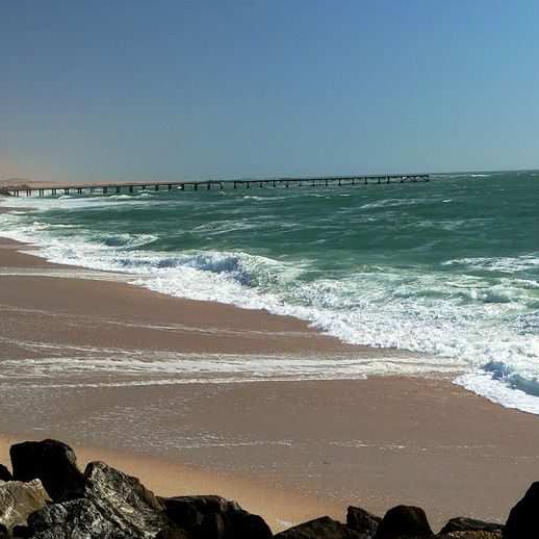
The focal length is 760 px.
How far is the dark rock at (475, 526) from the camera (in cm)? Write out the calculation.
Edge pixels: (442, 527), (503, 527)
Physical size ≈ 34.5 cm
Size in the image = 503 − 442 = 61 px
Depth = focal length × physical size ÷ size in the image = 760 × 34.5 ÷ 61 = 429.8 cm
